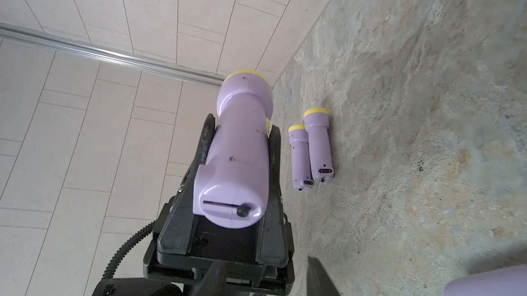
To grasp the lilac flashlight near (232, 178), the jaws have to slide left.
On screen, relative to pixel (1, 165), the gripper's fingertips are lower.
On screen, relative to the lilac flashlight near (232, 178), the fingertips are lower.
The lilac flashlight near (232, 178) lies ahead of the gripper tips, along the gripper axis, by 0.047 m.
